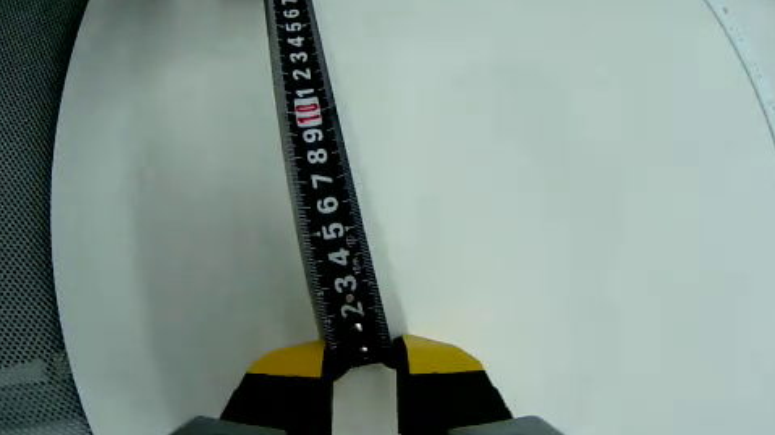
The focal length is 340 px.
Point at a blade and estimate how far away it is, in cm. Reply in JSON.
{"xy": [319, 183], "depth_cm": 12.7}
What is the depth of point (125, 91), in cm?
16.1
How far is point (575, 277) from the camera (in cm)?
12.8
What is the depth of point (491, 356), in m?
0.12
